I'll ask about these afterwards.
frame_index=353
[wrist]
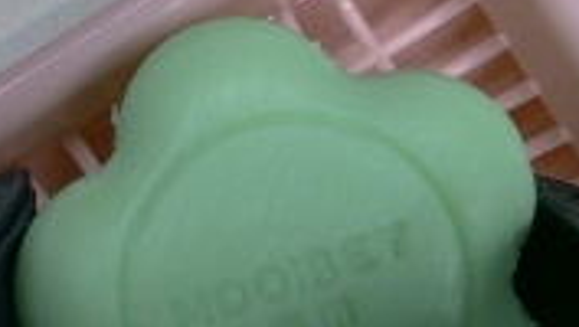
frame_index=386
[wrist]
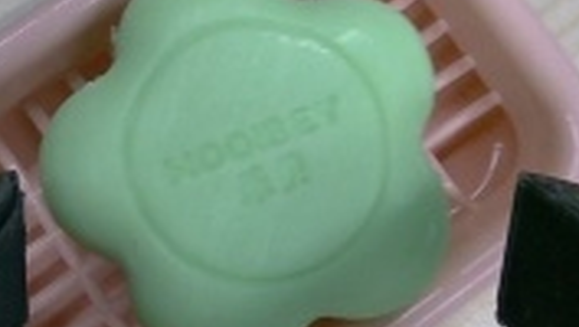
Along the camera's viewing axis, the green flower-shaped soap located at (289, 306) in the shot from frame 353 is 7.1cm out.
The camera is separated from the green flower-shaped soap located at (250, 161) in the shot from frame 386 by 10.4cm.
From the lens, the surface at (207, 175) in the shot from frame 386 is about 10.3cm away.
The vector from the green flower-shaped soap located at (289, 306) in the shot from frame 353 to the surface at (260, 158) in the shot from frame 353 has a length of 1.5cm.
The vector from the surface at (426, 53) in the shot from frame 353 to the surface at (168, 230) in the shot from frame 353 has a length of 7.4cm.
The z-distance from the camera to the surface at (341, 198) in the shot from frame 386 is 10.5cm.
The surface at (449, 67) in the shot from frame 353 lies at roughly 12.9cm from the camera.
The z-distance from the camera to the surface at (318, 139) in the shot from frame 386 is 10.6cm.
